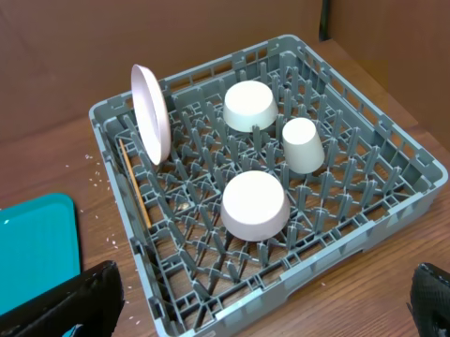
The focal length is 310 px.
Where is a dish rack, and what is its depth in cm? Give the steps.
Location: (218, 279)
Edge pixels: (126, 232), (403, 131)
Size in pixels = sqrt((403 - 126)^2 + (232 - 131)^2) = 295 px
Actual size: about 48.6 cm
Distance from the camera = focal length * actual size / size in pixels = 310 * 48.6 / 295 = 51.1 cm
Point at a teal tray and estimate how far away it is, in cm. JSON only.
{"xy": [22, 242], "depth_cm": 55.3}
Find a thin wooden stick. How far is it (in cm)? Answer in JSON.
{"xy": [142, 205], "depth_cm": 56.0}
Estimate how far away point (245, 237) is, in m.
0.48
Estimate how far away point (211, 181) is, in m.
0.60
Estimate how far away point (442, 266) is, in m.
0.50
